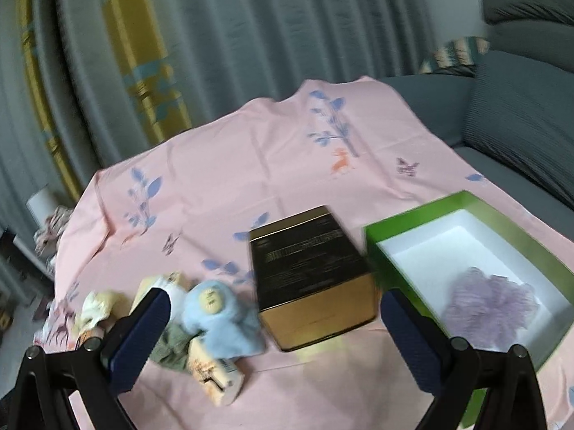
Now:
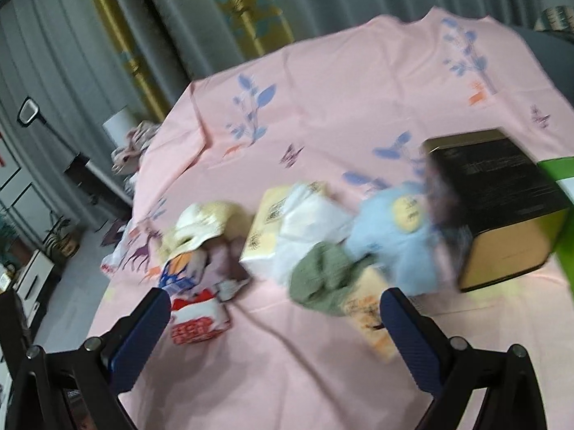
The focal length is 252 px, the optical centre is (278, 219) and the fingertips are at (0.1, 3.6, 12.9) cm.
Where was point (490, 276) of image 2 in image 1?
[305, 338]
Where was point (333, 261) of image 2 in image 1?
[173, 335]
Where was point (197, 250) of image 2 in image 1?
[96, 328]
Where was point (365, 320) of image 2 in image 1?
[198, 376]
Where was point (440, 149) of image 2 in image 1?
[257, 239]
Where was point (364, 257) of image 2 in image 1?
[198, 332]
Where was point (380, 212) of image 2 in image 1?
[195, 301]
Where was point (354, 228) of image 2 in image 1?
[183, 312]
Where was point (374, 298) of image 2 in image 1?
[197, 360]
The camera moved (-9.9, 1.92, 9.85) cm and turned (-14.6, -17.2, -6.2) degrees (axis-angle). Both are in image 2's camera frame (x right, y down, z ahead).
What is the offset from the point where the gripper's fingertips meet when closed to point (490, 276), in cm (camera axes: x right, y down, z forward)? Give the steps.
Same point in image 1: (305, 338)
Lens distortion: too large to triangulate
Estimated depth: about 16.9 cm
Right of the camera: about 19.9 cm
Down from the camera: about 5.4 cm
Offset = (right, down, depth) - fingertips = (19.9, 5.4, 16.9) - (0.1, 3.6, 12.9) = (19.8, 1.8, 4.0) cm
Between the fingers? no
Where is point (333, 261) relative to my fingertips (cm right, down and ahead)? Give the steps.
Same point in image 1: (173, 335)
Lens distortion: too large to triangulate
Estimated depth: about 21.8 cm
Right of the camera: about 4.9 cm
Down from the camera: about 3.7 cm
Offset = (right, down, depth) - fingertips = (4.9, 3.7, 21.8) - (0.1, 3.6, 12.9) = (4.8, 0.1, 8.9) cm
Between the fingers? no
